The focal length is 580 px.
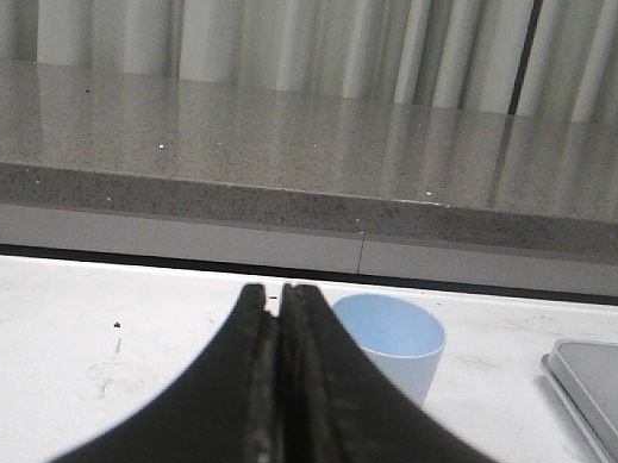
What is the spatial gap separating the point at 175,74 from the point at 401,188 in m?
0.723

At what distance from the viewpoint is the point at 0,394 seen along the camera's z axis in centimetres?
39.3

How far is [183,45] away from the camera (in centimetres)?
113.1

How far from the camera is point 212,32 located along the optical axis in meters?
1.106

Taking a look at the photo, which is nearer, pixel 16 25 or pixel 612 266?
pixel 612 266

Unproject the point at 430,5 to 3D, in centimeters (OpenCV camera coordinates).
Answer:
(23.6, -44.0, 112.5)

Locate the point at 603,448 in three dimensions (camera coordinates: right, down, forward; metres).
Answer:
(0.188, 0.138, 0.394)

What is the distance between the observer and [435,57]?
118.3 centimetres

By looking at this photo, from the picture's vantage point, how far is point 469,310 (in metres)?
0.592

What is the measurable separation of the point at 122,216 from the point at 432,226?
1.014 feet

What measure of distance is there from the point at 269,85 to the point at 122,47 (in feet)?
0.969

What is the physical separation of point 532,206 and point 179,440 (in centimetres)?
60.1

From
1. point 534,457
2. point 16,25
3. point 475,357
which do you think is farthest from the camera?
point 16,25

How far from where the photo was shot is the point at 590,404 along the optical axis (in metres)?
0.413

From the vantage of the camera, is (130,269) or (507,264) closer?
(130,269)

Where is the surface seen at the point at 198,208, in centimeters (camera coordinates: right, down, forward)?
(-10.9, -2.2, 57.2)

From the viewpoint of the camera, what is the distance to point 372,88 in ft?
3.926

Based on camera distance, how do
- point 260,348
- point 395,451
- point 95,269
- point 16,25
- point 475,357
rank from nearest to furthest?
1. point 395,451
2. point 260,348
3. point 475,357
4. point 95,269
5. point 16,25

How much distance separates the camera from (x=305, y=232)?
592 millimetres

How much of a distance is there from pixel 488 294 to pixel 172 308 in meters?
0.336

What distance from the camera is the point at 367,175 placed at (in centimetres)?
64.8

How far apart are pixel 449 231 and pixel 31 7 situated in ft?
3.006

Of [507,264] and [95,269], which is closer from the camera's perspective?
[95,269]
